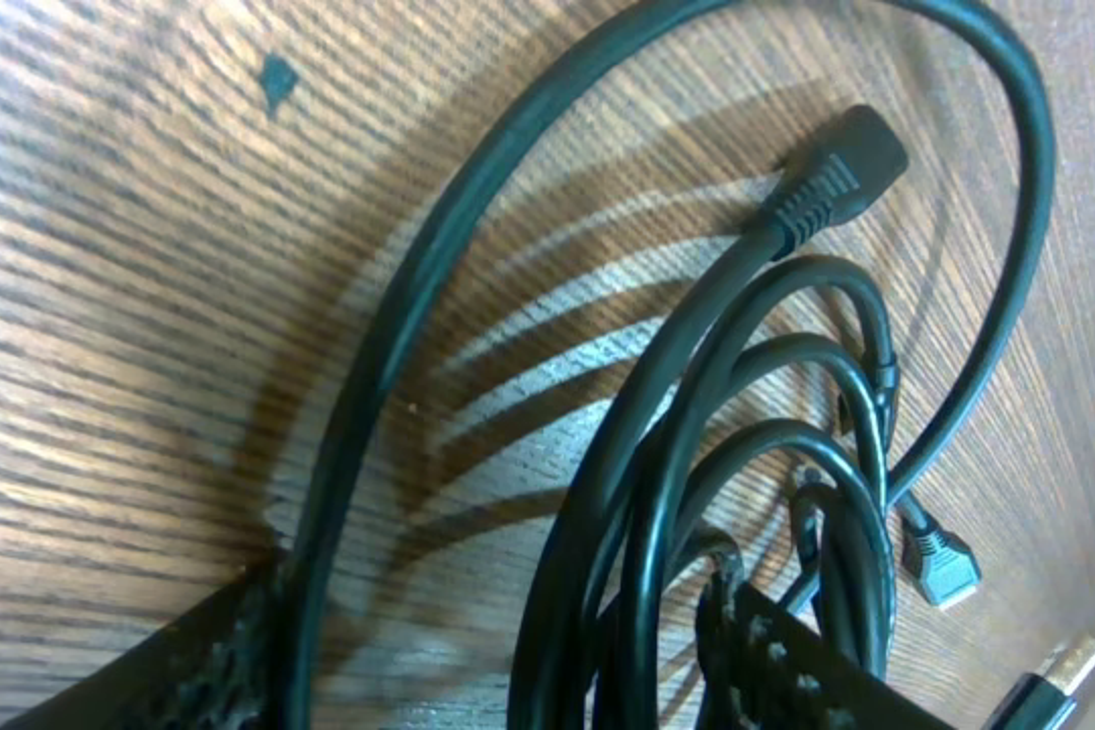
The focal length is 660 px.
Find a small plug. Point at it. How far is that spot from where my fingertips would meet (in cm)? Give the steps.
Where the fingertips would meet: pixel (499, 599), depth ≈ 9.5 cm
Small plug: pixel (939, 564), depth ≈ 21.1 cm
Ahead = object depth − fingertip depth = 21.1 − 9.5 = 11.6 cm
Right of the fingertips ≈ 14.1 cm
Down from the fingertips ≈ 3.0 cm
Distance = √(ahead² + right² + down²) = √(11.6² + 14.1² + 3.0²) = 18.5 cm
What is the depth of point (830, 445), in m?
0.139
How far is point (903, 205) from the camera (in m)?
0.147
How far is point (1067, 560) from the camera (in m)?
0.362
